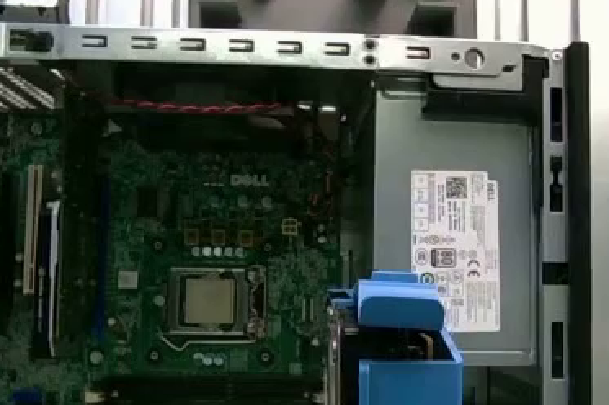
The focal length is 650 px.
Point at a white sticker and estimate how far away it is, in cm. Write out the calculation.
Location: (453, 203)
Endpoints: (455, 172), (455, 330)
Size in the image = 330 − 172 = 158 px
True size ≈ 7.6 cm
Depth = focal length × true size / size in the image = 650 × 7.6 / 158 = 31.3 cm
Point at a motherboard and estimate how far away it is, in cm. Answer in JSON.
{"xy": [159, 258], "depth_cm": 43.9}
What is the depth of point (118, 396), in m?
0.427
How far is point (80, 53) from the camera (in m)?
0.289
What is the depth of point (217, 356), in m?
0.437
